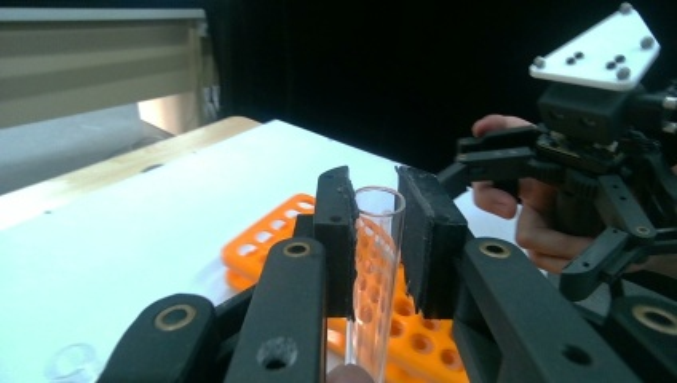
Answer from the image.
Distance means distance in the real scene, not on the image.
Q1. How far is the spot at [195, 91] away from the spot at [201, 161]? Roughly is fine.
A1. ~5ft.

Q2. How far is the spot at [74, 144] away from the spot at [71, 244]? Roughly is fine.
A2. ~6ft.

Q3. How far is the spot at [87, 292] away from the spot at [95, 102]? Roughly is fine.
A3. ~5ft.

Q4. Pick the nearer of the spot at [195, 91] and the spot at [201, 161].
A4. The spot at [201, 161].

